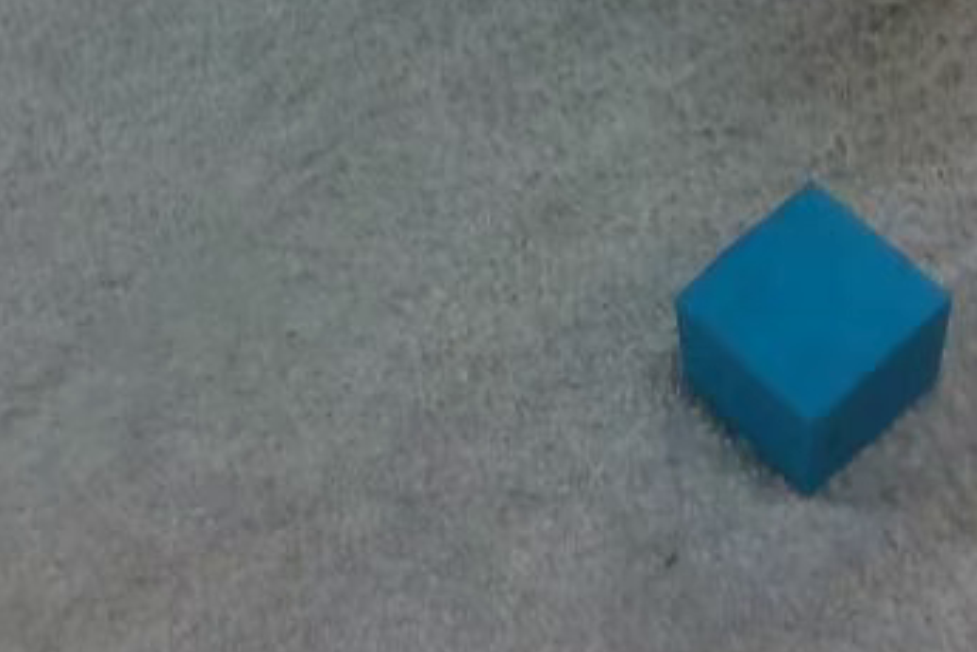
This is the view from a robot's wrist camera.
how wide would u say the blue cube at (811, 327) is 1.8 inches
